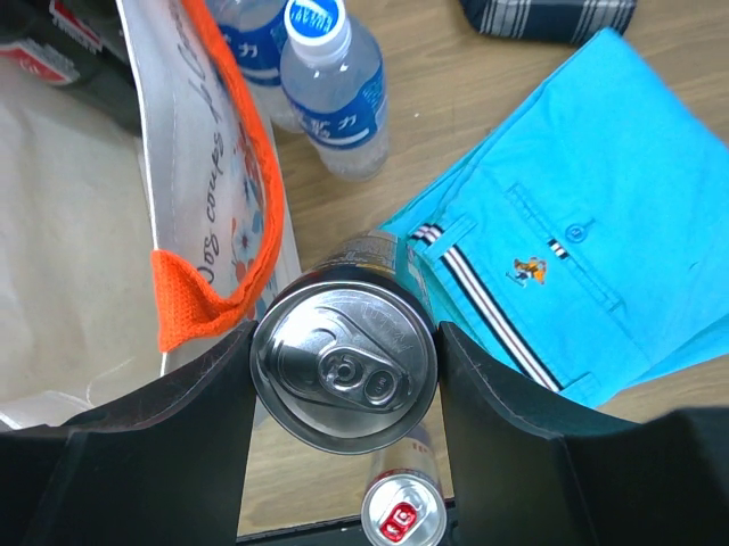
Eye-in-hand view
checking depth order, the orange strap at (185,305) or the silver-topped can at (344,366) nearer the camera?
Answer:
the silver-topped can
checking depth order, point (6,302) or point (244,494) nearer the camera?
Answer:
point (6,302)
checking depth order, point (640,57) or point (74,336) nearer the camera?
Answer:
point (74,336)
